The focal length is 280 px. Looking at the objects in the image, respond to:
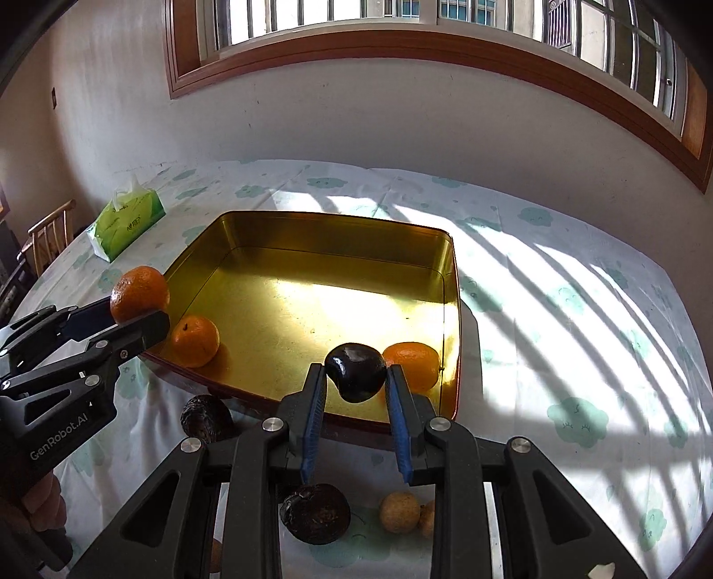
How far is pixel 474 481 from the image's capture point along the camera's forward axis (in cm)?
5.2

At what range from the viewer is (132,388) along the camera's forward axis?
0.568 feet

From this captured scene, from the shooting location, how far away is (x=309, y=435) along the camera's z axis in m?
0.074

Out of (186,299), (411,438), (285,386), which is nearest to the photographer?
(411,438)

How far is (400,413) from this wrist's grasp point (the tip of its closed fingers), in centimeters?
4.5

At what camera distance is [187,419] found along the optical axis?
0.138 meters

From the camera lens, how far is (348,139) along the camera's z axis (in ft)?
1.769

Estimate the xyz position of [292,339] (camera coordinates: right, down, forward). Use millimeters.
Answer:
(-49, 29, 213)

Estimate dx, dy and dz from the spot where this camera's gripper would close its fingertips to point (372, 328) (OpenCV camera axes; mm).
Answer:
(13, -16, 89)

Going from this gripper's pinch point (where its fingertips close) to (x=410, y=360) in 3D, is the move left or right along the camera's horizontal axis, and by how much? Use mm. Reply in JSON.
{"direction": "right", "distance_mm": 33}

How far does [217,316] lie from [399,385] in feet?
0.631

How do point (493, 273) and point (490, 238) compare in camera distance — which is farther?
point (490, 238)

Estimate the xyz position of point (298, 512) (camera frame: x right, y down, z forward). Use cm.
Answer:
(-2.8, 10.6, 10.7)

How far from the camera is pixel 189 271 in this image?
0.746 feet

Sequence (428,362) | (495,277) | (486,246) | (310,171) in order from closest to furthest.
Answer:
(428,362), (495,277), (486,246), (310,171)

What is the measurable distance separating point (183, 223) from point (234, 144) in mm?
445

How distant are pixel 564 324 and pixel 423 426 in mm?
232

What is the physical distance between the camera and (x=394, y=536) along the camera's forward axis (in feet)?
0.378

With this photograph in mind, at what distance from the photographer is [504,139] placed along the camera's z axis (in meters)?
0.413

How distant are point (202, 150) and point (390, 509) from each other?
0.963 metres

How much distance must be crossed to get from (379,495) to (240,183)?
0.499 meters

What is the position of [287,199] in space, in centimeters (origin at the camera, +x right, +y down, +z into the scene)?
(-9.9, -15.1, 37.4)

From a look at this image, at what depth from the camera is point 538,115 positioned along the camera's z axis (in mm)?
345

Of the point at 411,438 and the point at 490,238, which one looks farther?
the point at 490,238

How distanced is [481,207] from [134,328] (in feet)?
1.392

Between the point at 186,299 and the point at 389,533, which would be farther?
the point at 186,299

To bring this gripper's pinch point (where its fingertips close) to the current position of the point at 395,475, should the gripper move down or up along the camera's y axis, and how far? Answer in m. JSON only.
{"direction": "down", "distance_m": 0.069}
